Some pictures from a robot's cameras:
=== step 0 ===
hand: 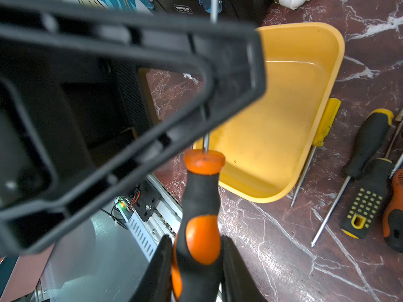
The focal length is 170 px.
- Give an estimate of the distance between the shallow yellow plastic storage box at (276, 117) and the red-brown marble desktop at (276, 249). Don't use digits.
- One hundred ninety-four millimetres.
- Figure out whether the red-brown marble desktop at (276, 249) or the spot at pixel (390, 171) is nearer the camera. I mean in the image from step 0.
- The spot at pixel (390, 171).
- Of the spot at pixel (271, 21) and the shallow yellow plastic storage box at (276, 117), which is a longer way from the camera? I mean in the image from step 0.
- The spot at pixel (271, 21).
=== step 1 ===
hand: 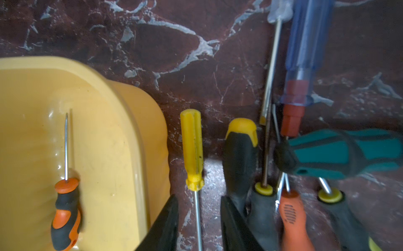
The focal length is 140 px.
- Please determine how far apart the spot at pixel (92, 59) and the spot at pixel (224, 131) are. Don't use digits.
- One hundred forty-five millimetres.
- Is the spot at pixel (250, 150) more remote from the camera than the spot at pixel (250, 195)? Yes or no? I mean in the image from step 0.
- Yes.
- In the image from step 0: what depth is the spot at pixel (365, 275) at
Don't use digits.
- Two hundred four millimetres.
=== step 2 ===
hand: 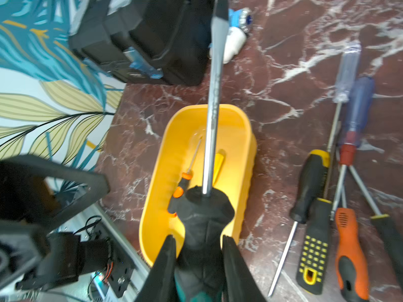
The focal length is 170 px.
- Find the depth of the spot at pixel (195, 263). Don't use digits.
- Seventy-one millimetres.
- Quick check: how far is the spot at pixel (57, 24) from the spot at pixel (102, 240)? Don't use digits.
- Five hundred sixty-eight millimetres.
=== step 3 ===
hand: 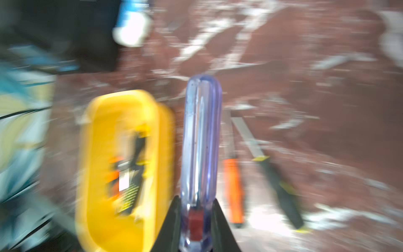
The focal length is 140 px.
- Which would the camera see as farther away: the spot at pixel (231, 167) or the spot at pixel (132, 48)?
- The spot at pixel (132, 48).
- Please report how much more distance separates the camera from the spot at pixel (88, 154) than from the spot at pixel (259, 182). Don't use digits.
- Sixty-four millimetres.
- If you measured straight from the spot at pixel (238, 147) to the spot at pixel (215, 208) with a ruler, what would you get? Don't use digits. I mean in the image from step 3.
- One hundred fifty-six millimetres.
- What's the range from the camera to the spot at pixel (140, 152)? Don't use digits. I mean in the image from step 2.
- Four hundred fifty-six millimetres.
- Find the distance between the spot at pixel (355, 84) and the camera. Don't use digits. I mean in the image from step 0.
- Two hundred forty-eight millimetres.
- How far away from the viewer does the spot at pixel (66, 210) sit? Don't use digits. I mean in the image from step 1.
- One hundred sixty millimetres.
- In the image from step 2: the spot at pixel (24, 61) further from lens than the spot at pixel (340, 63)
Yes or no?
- Yes.
